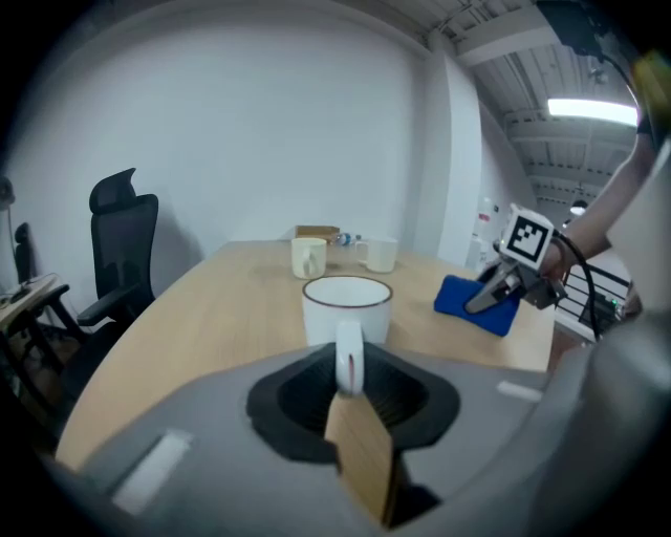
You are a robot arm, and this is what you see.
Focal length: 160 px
Could you tell me how far apart the spot at (272, 317) and the spot at (272, 310) really are?
=> approximately 1.8 cm
Which lies at a shorter distance from the camera: the spot at (391, 328) or the spot at (367, 381)?
=> the spot at (367, 381)
How far is the spot at (272, 317) from me, looking through this camera?
=> approximately 23.5 cm
Quick one: depth of the spot at (211, 236)?
=> approximately 71.1 cm
When you look at this photo, can you tell me which of the two, the spot at (369, 376) or the spot at (243, 315), is positioned farther away from the camera that took it?
=> the spot at (243, 315)
Could you estimate how far the spot at (272, 310) is from the camera?
=> approximately 25.1 cm
dist the spot at (367, 381) to the spot at (211, 236)?
=> approximately 98.1 cm
